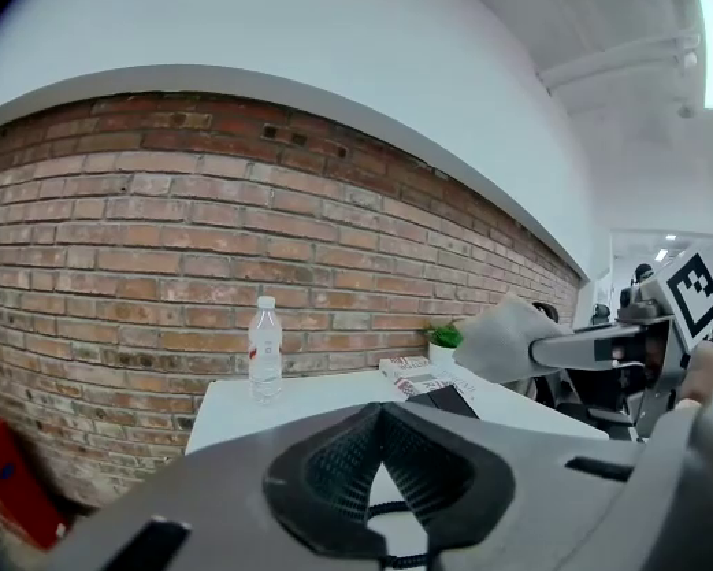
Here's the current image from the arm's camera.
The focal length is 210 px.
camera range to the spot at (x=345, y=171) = 54.6 centimeters
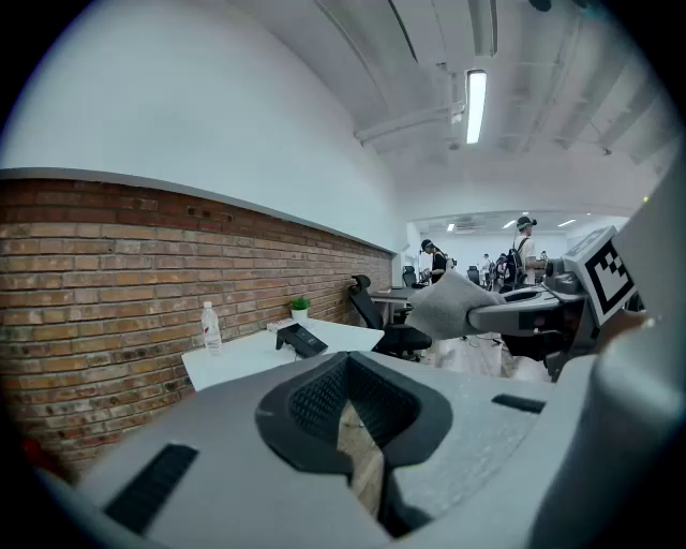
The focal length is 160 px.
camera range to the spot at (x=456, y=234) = 426.4 centimeters
